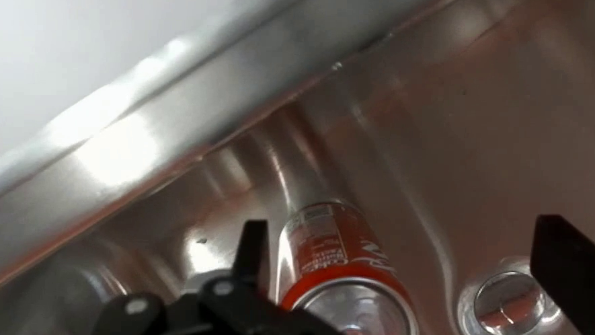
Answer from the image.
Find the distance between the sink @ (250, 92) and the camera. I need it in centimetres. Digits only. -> 14.4
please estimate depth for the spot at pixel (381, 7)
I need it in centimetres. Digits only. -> 13.7
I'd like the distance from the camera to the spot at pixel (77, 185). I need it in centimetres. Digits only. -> 15.4
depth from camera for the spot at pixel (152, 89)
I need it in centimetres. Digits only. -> 14.7
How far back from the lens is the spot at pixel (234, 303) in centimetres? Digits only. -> 10.9
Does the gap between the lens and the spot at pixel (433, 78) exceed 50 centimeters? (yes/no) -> no
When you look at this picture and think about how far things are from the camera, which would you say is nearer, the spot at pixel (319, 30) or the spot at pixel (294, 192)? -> spot at pixel (319, 30)
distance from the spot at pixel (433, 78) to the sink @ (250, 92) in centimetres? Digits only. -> 14.0
